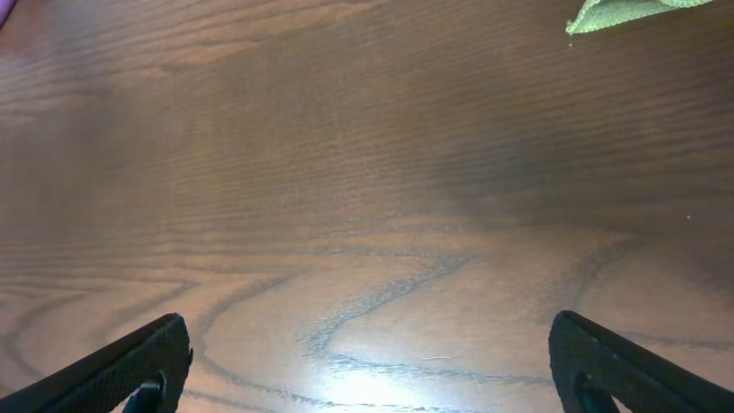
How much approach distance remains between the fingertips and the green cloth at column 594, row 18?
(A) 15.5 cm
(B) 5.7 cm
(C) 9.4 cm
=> A
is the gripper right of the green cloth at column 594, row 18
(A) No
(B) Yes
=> A
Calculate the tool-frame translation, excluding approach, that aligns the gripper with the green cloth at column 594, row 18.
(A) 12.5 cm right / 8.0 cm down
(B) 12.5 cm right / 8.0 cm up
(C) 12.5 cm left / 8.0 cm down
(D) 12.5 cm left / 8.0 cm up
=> B
